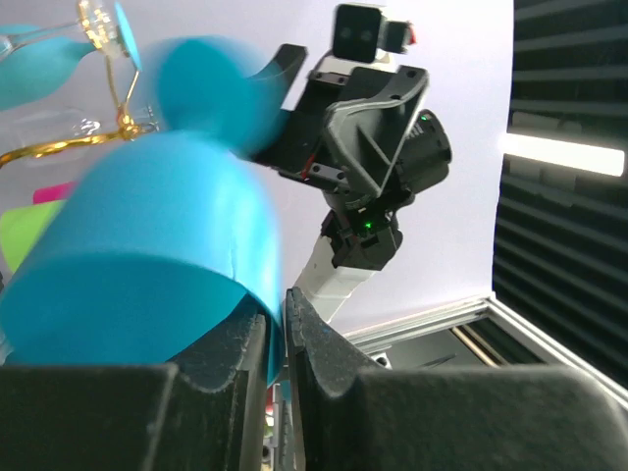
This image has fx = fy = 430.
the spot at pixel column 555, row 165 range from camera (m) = 2.56
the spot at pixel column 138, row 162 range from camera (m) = 0.13
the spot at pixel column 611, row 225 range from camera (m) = 2.31
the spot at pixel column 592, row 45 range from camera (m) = 2.21
